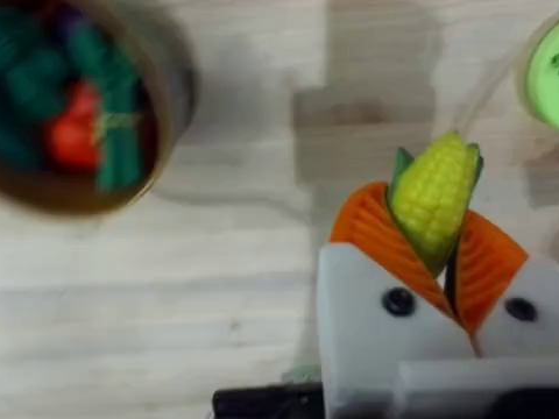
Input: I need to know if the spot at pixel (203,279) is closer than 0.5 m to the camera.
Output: yes
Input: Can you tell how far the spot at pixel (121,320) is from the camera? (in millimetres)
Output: 397 mm
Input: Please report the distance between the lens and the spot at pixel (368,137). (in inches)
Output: 13.5 in
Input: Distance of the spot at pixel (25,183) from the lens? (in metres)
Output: 0.282 m
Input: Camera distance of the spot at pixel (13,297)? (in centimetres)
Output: 39.2 cm
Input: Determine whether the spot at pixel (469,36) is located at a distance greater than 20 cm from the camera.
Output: yes
